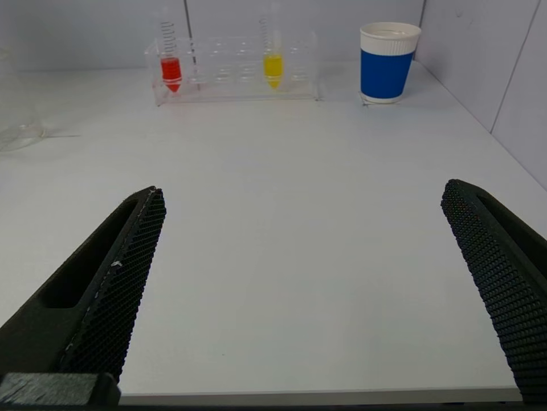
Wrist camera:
How much distance lies between the surface at <191, 372> and the surface at <361, 104>, point to point?
[1] 27.3 cm
[2] 42.1 cm
Answer:
2
How much distance lies between the surface at <88, 129> and the surface at <23, 157>, point to point?
[1] 15.3 cm
[2] 8.5 cm
[3] 27.8 cm
Answer:
2
How much distance lies between the surface at <289, 120> and the surface at <204, 57>, point to point?
[1] 8.2 cm
[2] 18.8 cm
[3] 28.4 cm
[4] 12.4 cm
Answer:
3
Find the distance between the surface at <361, 104> and the camera.
[1] 11.5 cm
[2] 24.5 cm
[3] 52.0 cm
[4] 110.6 cm
Answer:
3
Is the surface at <124, 110> at less than 70 cm from the camera?
[1] Yes
[2] No
Answer:
1
Work out how far the surface at <289, 120> is from the camera's viewpoint.
[1] 194.1 cm
[2] 97.0 cm
[3] 24.2 cm
[4] 48.5 cm
Answer:
4
